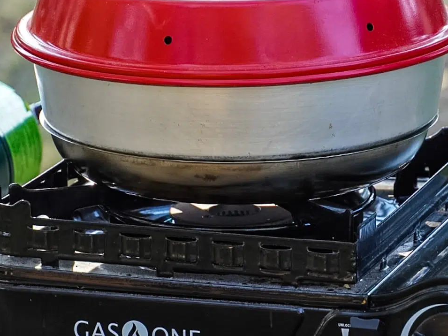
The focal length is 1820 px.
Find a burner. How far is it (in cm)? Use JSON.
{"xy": [211, 216], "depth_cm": 107.3}
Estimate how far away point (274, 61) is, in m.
0.959
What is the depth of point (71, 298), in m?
1.015
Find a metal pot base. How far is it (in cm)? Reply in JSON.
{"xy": [243, 174], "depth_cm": 98.5}
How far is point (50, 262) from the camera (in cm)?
102.4
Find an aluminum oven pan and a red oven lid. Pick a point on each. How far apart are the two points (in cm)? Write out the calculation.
Aluminum oven pan: pixel (243, 116), depth ≈ 96.7 cm
Red oven lid: pixel (236, 9), depth ≈ 95.7 cm
Gap in the image plane ≈ 5.6 cm
Depth gap = 96.7 - 95.7 = 1.0 cm
Distance = √(gap in the image plane² + depth gap²) = √(5.6² + 1.0²) = 5.7 cm
